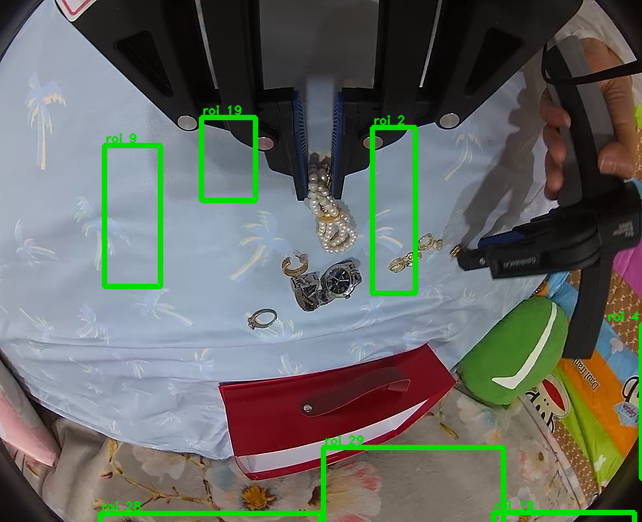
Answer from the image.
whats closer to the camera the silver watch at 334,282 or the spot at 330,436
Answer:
silver watch at 334,282
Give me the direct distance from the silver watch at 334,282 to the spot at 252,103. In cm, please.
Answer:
13.7
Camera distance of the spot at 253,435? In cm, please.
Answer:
20.7
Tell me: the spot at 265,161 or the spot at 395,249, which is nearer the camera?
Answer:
spot at 265,161
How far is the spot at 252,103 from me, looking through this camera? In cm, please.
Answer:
6.0
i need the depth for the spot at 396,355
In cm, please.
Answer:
33.3
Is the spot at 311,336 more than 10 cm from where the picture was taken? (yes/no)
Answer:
yes
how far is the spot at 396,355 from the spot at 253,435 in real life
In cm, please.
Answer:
22.8
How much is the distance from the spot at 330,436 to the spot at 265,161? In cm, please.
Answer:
27.2
